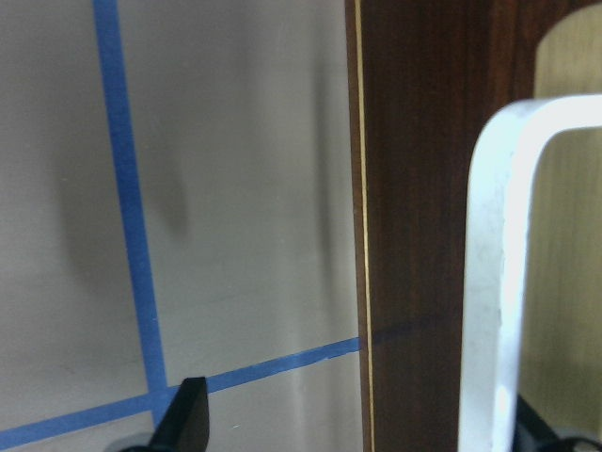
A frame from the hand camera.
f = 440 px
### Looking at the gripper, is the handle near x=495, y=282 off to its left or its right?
right

